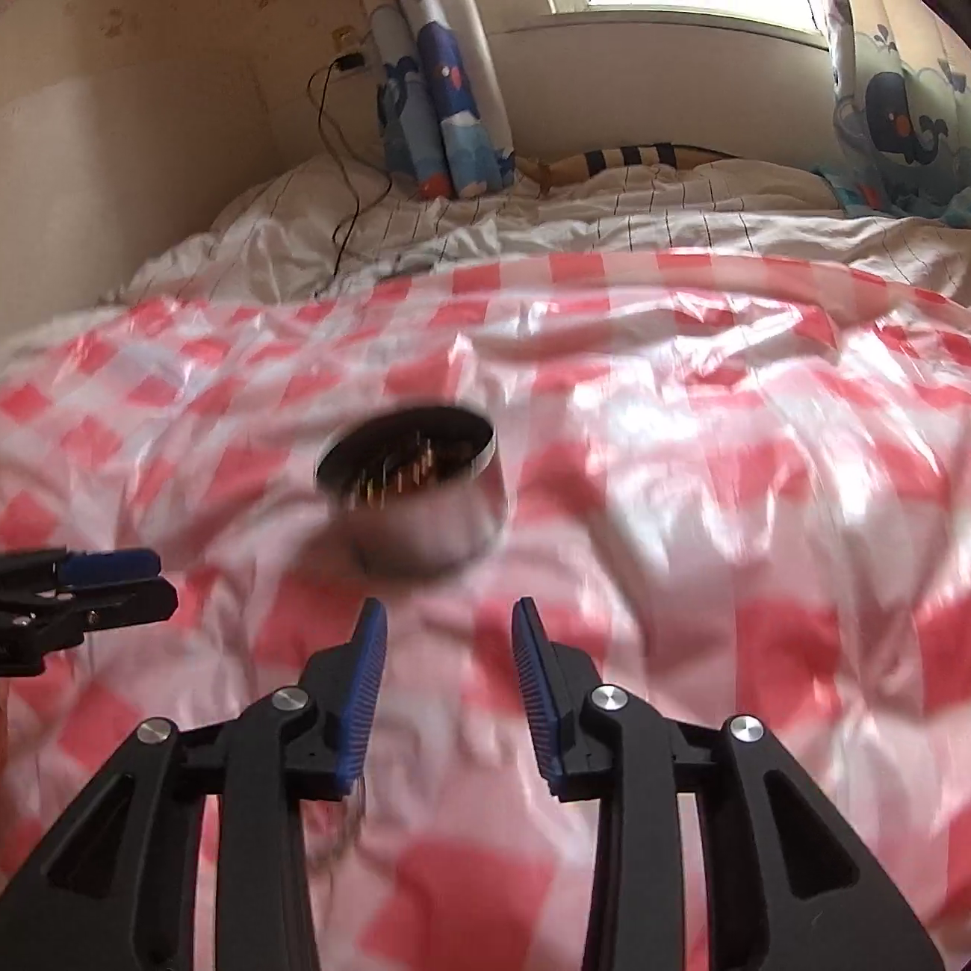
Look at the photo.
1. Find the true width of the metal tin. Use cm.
8
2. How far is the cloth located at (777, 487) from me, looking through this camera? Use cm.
19
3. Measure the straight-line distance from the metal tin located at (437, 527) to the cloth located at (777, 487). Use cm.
17
